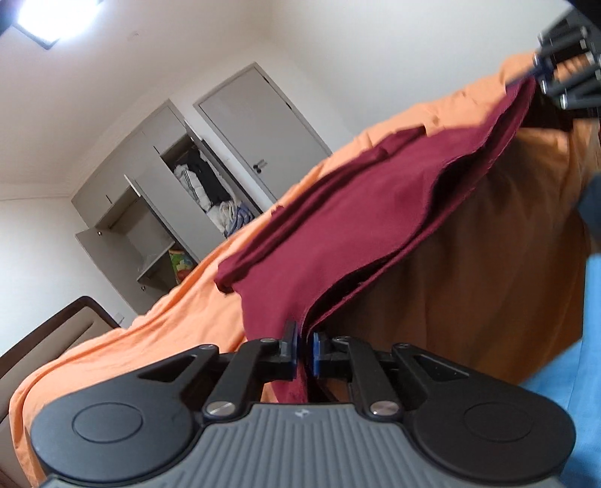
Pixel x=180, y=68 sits 245.3 cm from the camera.
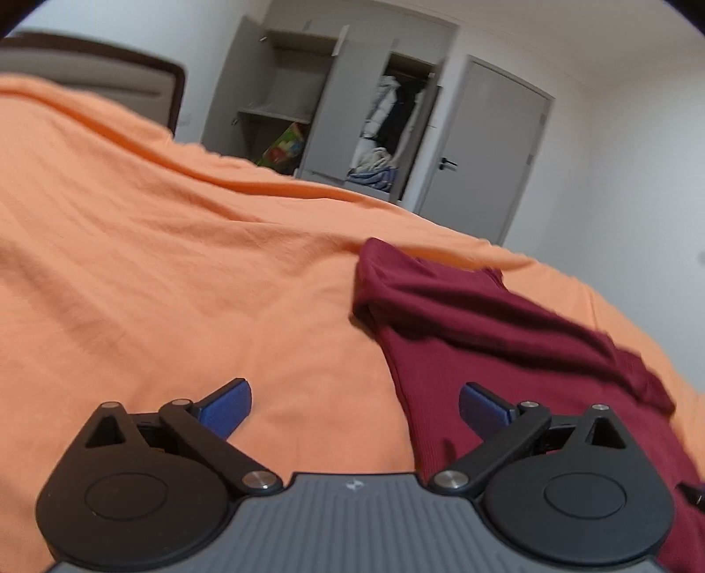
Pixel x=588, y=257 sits 199.0 cm from the camera.
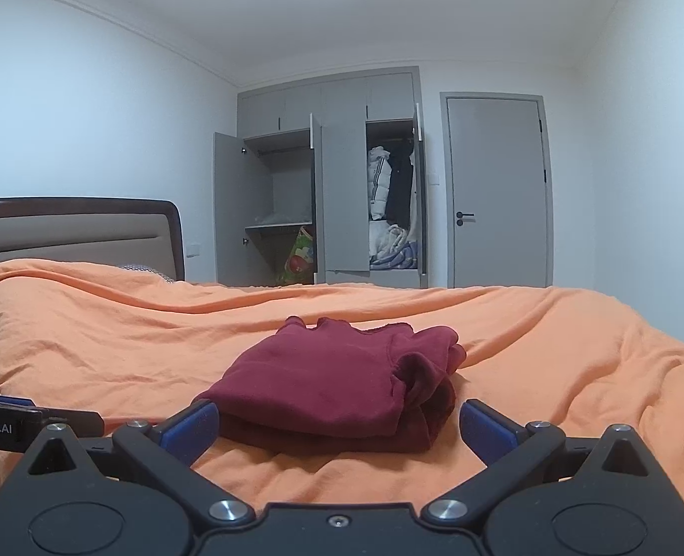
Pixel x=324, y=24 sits 252.9 cm from the camera.
